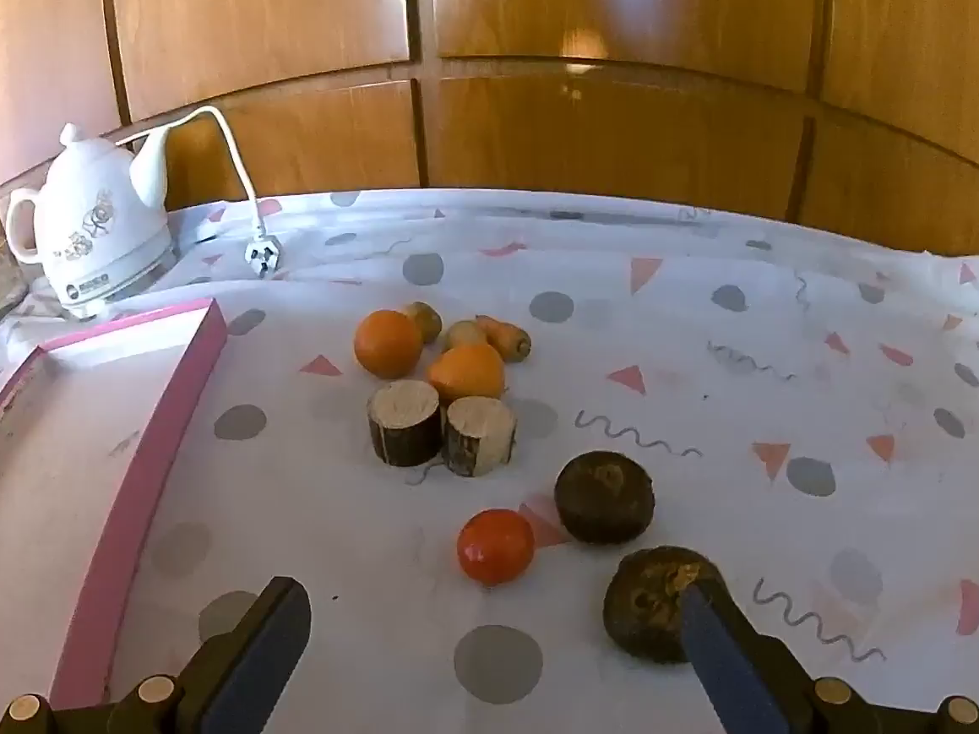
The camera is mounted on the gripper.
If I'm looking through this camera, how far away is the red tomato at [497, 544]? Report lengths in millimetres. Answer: I'd estimate 187 millimetres.
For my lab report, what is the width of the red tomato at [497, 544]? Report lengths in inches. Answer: 1.1 inches wide.
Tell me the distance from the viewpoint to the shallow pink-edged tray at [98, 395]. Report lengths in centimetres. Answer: About 28.7 centimetres from the camera.
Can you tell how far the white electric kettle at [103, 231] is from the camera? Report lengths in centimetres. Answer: It's roughly 36.2 centimetres from the lens.
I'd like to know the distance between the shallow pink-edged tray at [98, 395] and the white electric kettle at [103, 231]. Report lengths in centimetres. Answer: approx 20.2 centimetres
